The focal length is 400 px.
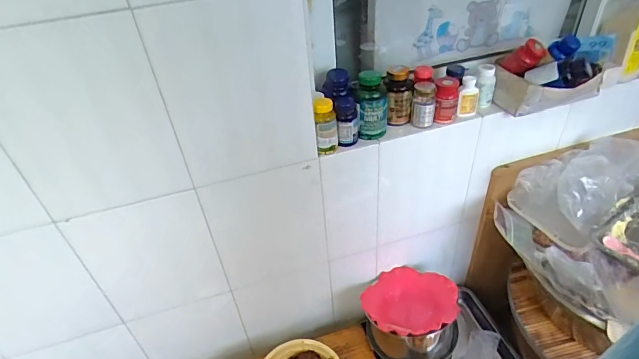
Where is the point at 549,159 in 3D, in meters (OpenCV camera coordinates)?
(0.581, -0.051, 1.004)

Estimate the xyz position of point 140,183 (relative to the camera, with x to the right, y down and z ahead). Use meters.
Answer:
(-0.335, 0.008, 0.747)

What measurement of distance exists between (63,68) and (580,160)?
1.043 m

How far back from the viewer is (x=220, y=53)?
0.658 metres

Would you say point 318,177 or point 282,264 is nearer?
point 318,177

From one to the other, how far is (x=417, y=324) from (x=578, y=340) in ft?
1.177

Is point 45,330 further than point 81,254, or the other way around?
point 45,330

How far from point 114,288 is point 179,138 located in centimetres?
41.2

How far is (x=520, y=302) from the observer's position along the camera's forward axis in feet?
3.373

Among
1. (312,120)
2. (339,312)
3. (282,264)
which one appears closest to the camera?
(312,120)

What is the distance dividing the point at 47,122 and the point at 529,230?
1014 millimetres

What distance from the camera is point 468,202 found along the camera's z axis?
107.0cm

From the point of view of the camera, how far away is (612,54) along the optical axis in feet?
2.799

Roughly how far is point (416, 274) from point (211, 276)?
1.899 ft

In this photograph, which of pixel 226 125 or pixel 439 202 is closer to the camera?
pixel 226 125

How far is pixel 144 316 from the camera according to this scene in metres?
0.966

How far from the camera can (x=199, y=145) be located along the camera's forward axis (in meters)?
0.743

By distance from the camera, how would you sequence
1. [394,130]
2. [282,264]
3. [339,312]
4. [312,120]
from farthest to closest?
1. [339,312]
2. [282,264]
3. [394,130]
4. [312,120]

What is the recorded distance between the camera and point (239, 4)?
24.01 inches

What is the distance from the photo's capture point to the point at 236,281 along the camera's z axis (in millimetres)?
1015

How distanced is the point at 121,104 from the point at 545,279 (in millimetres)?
934

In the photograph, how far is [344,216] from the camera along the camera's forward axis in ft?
3.276

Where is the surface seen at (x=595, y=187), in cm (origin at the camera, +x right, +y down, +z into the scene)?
(57.5, 1.6, 82.9)
